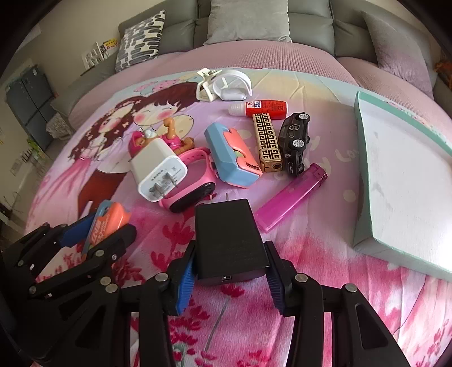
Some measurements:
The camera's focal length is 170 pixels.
**To push the white charger located at (157,170) closer to the bottle located at (276,108), which way in the camera image should the gripper shove it, left or right?**
Right.

**Were both items moved onto the same ray from the camera without changing their distances, which would be the occluded one, the bottle located at (276,108) or the white charger located at (157,170)?**
The bottle.

**Would the black charger located at (229,253) need a longer hook than the bottle located at (276,108) to pull it in to the camera?**
No.

**A curtain is raised over the photo from its bottom edge. Which of the black charger located at (229,253) or the white charger located at (157,170) gets covered first?**
The black charger.

**Sweeping a vertical line from the image's left edge toward its right, would it reach the bottle located at (276,108) before the white charger located at (157,170)?**
No.

